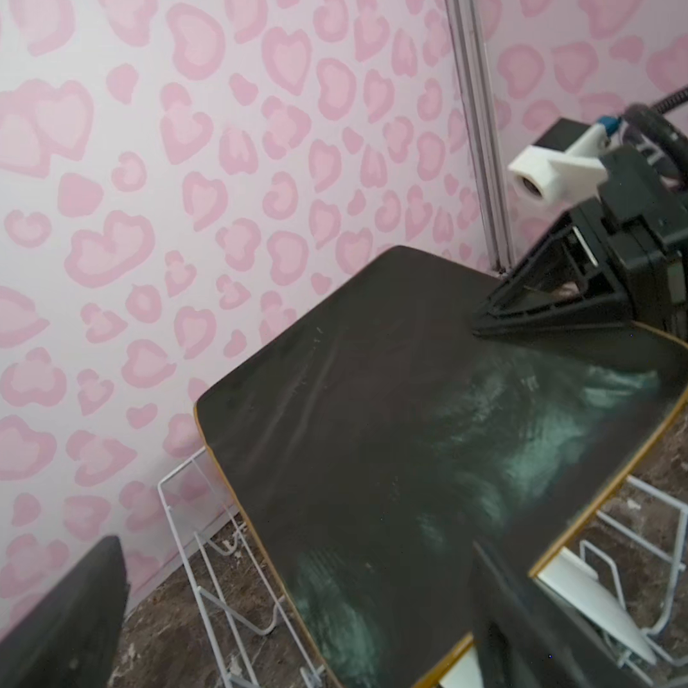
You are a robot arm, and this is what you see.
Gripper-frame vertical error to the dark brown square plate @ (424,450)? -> down 6.7 centimetres
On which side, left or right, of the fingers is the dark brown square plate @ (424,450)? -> right
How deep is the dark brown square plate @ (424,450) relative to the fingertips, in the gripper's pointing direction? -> 10.3 centimetres
